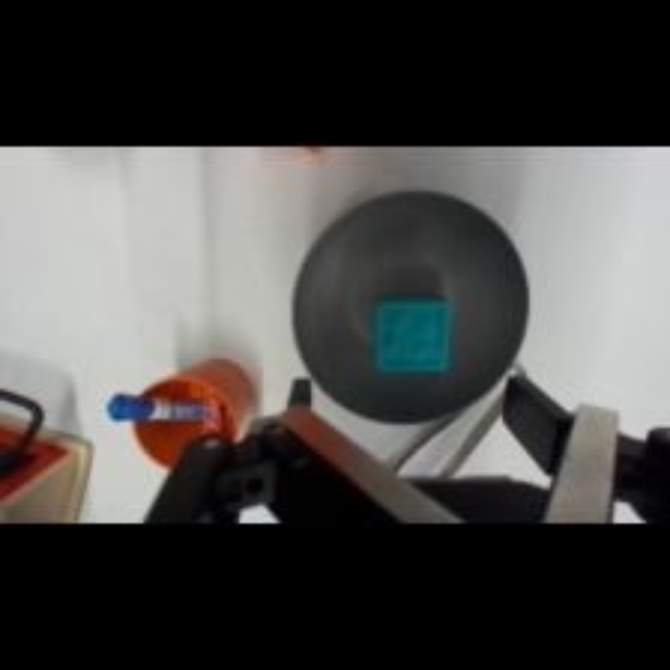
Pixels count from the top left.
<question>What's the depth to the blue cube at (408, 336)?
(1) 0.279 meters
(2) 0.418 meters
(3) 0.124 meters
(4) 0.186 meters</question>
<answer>1</answer>
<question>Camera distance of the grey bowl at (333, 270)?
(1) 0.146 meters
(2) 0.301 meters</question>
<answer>2</answer>
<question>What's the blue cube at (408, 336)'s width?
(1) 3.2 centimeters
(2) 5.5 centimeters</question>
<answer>2</answer>
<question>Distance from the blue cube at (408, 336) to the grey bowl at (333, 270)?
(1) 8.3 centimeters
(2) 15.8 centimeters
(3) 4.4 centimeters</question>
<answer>1</answer>
